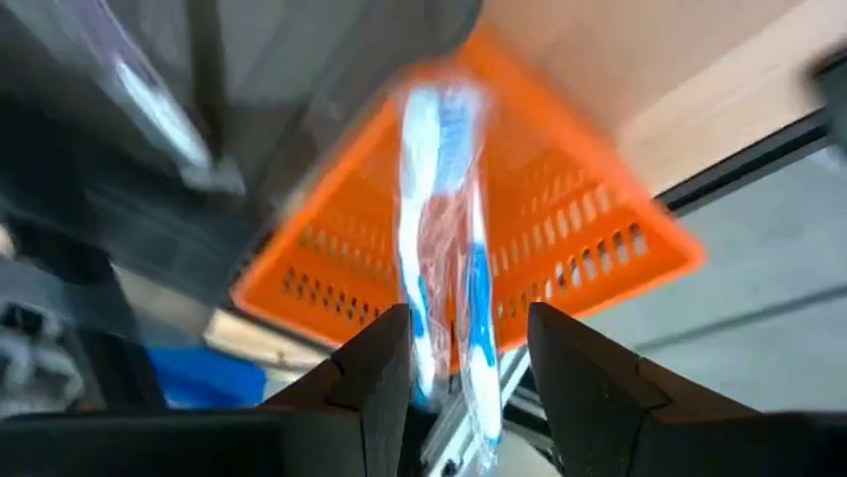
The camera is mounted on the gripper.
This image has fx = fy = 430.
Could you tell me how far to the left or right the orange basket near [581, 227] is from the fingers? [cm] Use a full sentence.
The sideways correction needed to align the end effector with the orange basket near [581, 227] is 5.5 cm right.
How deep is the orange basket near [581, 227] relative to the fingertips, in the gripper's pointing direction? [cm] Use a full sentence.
Ignoring sideways offset, the orange basket near [581, 227] is ahead of the fingertips along the gripper's axis by 7.6 cm.
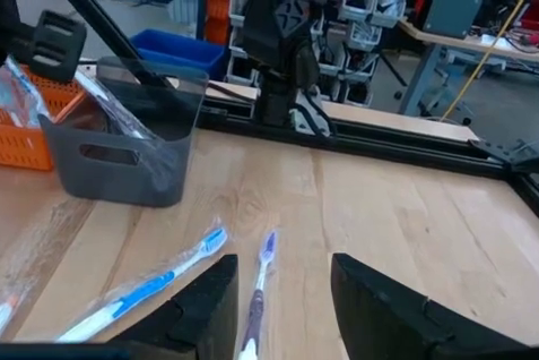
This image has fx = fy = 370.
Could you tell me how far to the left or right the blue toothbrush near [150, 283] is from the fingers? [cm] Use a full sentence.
The sideways correction needed to align the end effector with the blue toothbrush near [150, 283] is 9.1 cm left.
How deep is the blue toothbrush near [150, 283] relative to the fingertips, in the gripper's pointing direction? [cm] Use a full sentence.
Ignoring sideways offset, the blue toothbrush near [150, 283] is ahead of the fingertips along the gripper's axis by 15.7 cm.
